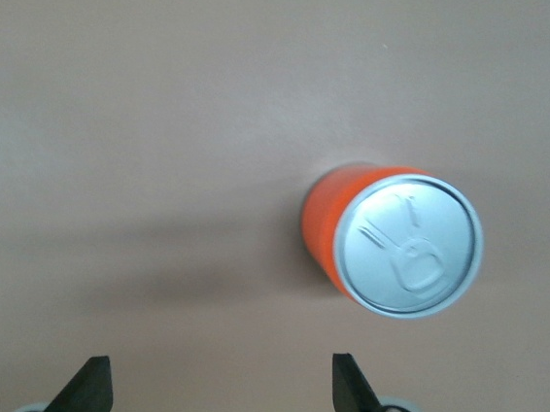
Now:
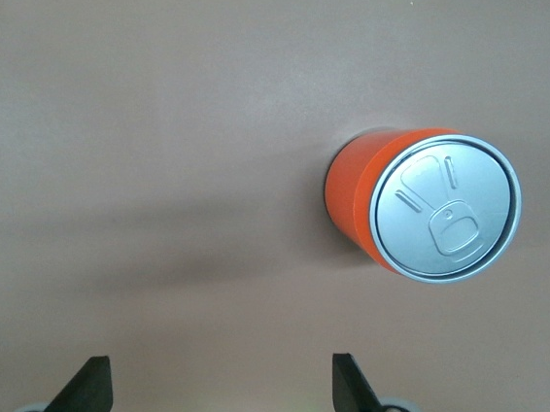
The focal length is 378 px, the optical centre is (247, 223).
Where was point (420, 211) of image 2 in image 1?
[383, 247]
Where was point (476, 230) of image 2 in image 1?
[439, 268]
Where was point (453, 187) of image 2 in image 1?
[415, 225]
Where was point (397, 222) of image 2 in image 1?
[362, 256]
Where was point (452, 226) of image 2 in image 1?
[415, 263]
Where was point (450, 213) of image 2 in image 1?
[413, 250]
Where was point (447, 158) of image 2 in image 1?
[410, 198]
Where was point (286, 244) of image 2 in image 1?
[263, 272]
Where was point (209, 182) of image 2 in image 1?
[189, 210]
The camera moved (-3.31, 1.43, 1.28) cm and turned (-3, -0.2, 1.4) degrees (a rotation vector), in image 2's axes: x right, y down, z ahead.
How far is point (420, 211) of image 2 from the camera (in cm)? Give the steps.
Match in image 1: (383, 247)
Lens distortion: small
Corrected for the turn = (383, 247) rotated by (3, 0.2, -1.4) degrees = (385, 224)
Parallax in x = 385 − 420 = -35 px
Pixels from centre = 385 − 247 = 138 px
Depth = (focal length × move right − pixels from centre × move ahead) / parallax = (378 × (-3.31) − 138 × 1.28) / (-35) = (-1251.18 − 176.64) / (-35) = -1427.82 / (-35) = 40.8 cm
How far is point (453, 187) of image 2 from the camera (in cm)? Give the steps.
Match in image 1: (415, 225)
Lens distortion: small
Corrected for the turn = (415, 225) rotated by (3, 0.2, -1.4) degrees = (417, 201)
Parallax in x = 417 − 453 = -36 px
Pixels from centre = 417 − 247 = 170 px
Depth = (focal length × move right − pixels from centre × move ahead) / parallax = (378 × (-3.31) − 170 × 1.28) / (-36) = (-1251.18 − 217.6) / (-36) = -1468.78 / (-36) = 40.8 cm
